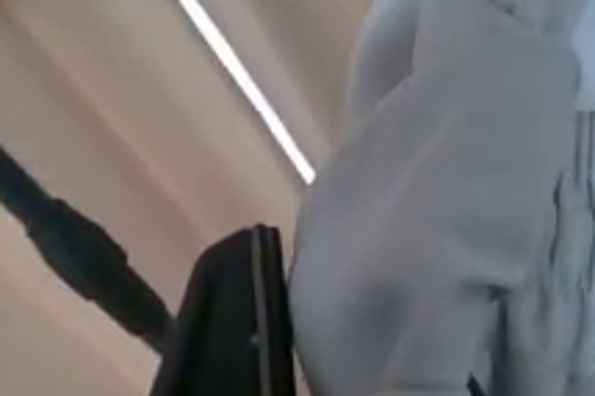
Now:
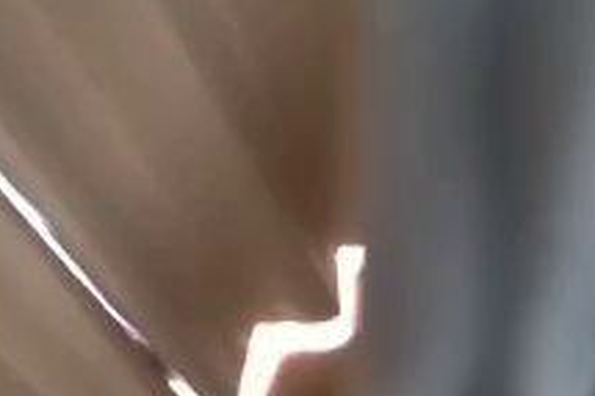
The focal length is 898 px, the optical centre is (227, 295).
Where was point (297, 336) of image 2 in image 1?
hidden
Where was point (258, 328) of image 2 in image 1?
hidden
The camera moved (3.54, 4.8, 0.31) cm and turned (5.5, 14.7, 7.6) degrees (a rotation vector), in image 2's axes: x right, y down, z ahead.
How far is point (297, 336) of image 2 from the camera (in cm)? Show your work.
Same point in image 1: hidden, so can't triangulate
Depth ≈ 111.6 cm
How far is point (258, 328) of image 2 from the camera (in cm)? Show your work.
Same point in image 1: hidden, so can't triangulate
Depth ≈ 107.0 cm
